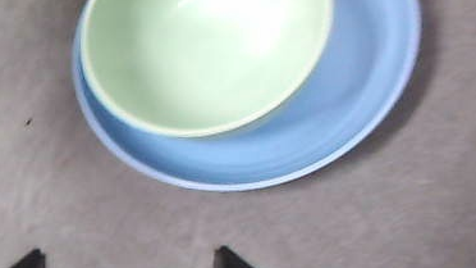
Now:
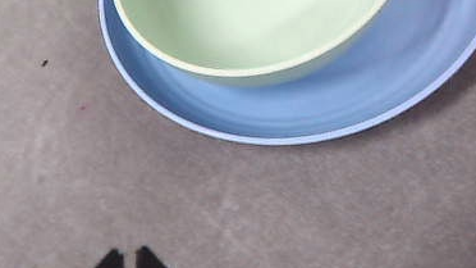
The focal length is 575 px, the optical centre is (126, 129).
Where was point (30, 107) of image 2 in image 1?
[17, 163]
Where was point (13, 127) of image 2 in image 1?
[3, 182]
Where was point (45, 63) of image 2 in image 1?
[29, 122]
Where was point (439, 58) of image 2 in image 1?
[369, 106]
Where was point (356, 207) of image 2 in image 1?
[308, 239]
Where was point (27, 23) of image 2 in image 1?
[11, 86]
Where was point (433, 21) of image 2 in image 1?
[363, 74]
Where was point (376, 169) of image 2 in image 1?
[323, 206]
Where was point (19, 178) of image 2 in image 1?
[11, 229]
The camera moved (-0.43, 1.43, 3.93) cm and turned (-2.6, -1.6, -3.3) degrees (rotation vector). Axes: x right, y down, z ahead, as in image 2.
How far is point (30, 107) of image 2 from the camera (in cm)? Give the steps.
Same point in image 1: (17, 163)
Lens distortion: small
Without the rotation = (17, 163) rotated by (2.6, 1.6, 3.3) degrees = (33, 131)
Parallax in y = 131 − 107 = 24 px
Pixels from centre = 131 − 129 = 2 px
Depth = (focal length × move down − pixels from centre × move ahead) ÷ parallax = (575 × 1.43 − 2 × 3.93) ÷ 24 = (822.25 − 7.86) ÷ 24 = 814.39 ÷ 24 = 33.9 cm
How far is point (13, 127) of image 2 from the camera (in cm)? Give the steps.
Same point in image 1: (3, 182)
Lens distortion: small
Without the rotation = (3, 182) rotated by (2.6, 1.6, 3.3) degrees = (18, 149)
Parallax in y = 149 − 127 = 22 px
Pixels from centre = 149 − 129 = 20 px
Depth = (focal length × move down − pixels from centre × move ahead) ÷ parallax = (575 × 1.43 − 20 × 3.93) ÷ 22 = (822.25 − 78.6) ÷ 22 = 743.65 ÷ 22 = 33.8 cm
